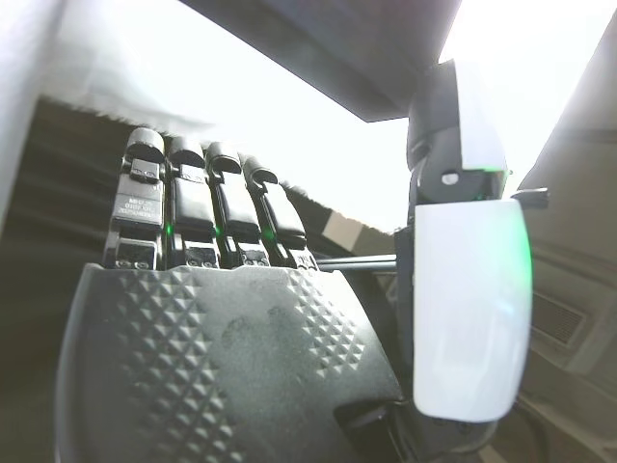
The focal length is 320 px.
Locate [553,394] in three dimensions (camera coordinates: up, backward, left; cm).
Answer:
(-74.8, -166.4, -125.1)

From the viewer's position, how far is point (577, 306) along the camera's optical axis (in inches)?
61.20

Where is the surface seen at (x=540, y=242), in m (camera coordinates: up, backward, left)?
(0.063, -1.684, -1.179)

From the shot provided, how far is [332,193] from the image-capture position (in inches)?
20.70

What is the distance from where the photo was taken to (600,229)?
4.843 ft

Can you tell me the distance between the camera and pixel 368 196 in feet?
1.800

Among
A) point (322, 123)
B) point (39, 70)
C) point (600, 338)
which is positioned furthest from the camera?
point (600, 338)

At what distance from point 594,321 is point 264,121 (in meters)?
1.820

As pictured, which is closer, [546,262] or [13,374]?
[13,374]

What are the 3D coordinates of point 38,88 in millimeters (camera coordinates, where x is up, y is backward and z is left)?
(177, -329, 299)

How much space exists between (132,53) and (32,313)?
38.5 cm

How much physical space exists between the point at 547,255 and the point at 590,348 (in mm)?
495

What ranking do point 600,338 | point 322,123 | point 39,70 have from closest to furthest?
point 39,70 < point 322,123 < point 600,338

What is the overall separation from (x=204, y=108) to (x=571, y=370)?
1994 millimetres

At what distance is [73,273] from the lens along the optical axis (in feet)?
1.687

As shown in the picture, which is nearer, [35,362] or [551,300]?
[35,362]

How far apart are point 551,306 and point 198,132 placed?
1879mm

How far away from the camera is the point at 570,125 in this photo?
1568 millimetres

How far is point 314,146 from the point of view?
484 millimetres

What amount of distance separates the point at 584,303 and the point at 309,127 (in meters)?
1.740

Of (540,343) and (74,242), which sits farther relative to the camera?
(540,343)

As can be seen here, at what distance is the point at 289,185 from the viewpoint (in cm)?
49.9

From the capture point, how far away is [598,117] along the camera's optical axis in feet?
4.826
